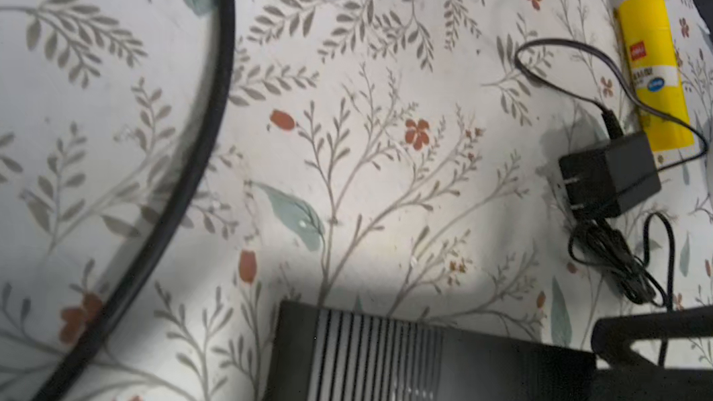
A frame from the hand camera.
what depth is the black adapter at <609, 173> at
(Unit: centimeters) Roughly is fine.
23 cm
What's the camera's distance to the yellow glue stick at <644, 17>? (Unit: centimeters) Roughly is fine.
29 cm
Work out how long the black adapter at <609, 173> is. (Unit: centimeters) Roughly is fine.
5 cm
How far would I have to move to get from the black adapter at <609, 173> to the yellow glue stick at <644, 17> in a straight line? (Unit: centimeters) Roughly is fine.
13 cm
